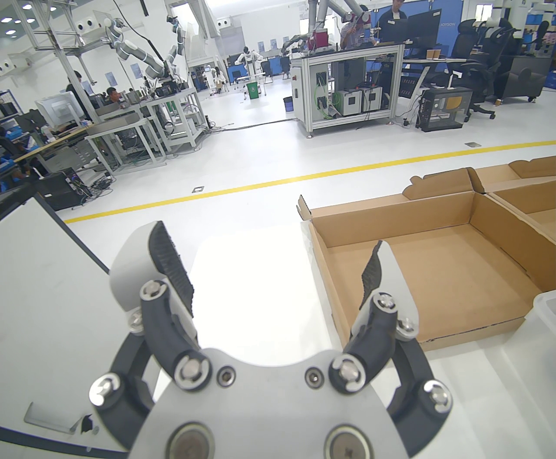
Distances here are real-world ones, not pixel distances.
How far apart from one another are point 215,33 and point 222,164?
4.710 metres

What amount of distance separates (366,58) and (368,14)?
493 mm

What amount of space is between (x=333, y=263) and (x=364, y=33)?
358.4 centimetres

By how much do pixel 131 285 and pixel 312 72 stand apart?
3.162 meters

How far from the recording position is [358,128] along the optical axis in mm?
2766

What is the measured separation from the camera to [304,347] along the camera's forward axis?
0.285 m

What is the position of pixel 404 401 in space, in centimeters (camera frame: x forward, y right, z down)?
(6.4, 4.4, 5.5)

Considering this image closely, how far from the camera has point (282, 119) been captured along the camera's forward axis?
12.045 feet

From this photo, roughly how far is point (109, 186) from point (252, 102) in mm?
3767

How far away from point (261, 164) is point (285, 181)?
0.550 metres

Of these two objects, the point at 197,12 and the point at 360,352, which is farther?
the point at 197,12

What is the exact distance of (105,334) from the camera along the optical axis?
483mm

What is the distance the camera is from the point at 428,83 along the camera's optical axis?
2.686 m

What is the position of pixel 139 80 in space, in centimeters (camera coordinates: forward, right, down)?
(385.7, -257.2, -297.9)

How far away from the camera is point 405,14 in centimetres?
254.1

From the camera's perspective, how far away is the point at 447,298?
28.6 cm

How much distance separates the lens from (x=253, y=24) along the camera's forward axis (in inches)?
186.88

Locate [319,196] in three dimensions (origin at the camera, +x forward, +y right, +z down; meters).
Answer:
(1.778, 0.419, -0.306)

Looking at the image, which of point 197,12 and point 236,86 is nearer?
point 197,12

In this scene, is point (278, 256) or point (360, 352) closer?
point (360, 352)

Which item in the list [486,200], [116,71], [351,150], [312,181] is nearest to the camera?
[486,200]

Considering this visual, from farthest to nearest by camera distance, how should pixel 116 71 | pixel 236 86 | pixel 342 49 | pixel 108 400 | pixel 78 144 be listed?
pixel 236 86 → pixel 116 71 → pixel 78 144 → pixel 342 49 → pixel 108 400

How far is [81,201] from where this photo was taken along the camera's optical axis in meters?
2.600
